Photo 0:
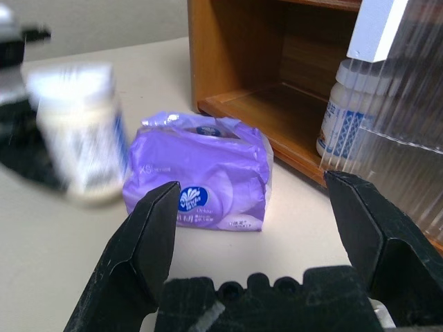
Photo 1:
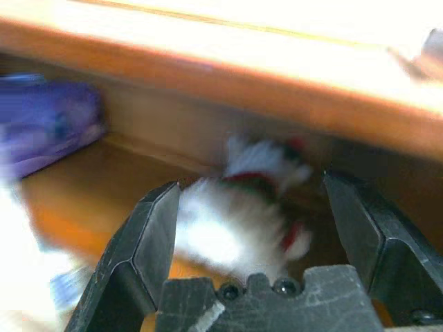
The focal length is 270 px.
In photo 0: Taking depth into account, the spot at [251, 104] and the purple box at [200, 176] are 20 cm apart.
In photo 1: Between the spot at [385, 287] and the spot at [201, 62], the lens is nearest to the spot at [385, 287].
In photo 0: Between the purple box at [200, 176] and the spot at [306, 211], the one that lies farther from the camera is the spot at [306, 211].
